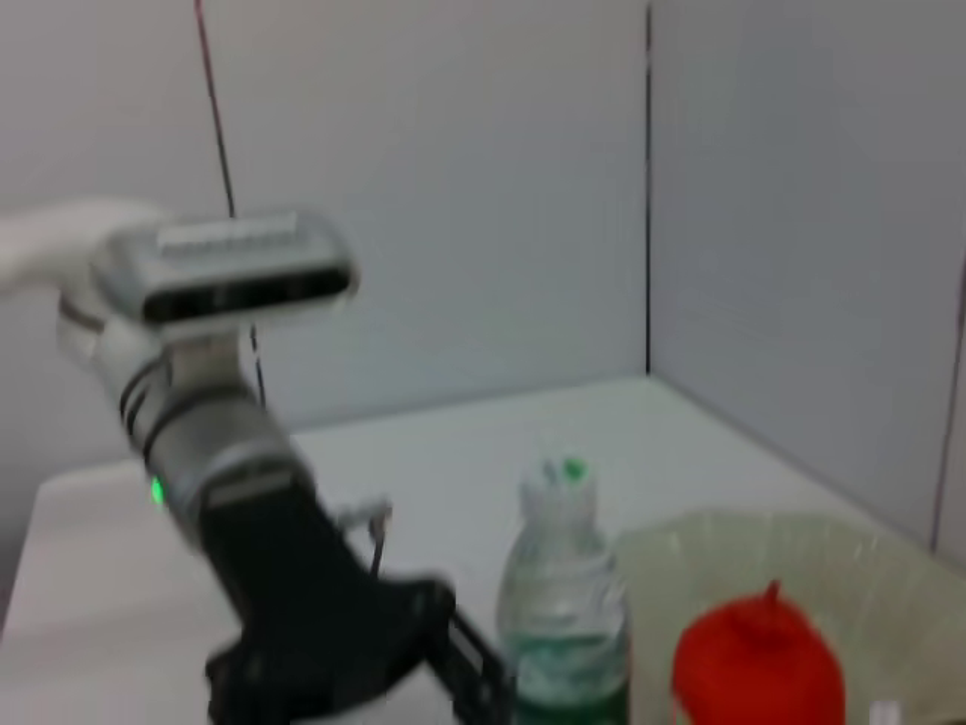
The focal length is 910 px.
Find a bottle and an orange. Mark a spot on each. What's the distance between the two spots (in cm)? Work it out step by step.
Bottle: at (568, 620), depth ≈ 37.8 cm
Orange: at (755, 665), depth ≈ 44.3 cm
Difference across the image ≈ 10.3 cm
Depth difference = 44.3 − 37.8 = 6.5 cm
Straight-line distance = √(difference across the image² + depth difference²) = √(10.3² + 6.5²) = 12.2 cm
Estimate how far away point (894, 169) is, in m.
0.601
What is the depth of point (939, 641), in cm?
48.5
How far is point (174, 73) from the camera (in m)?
0.752
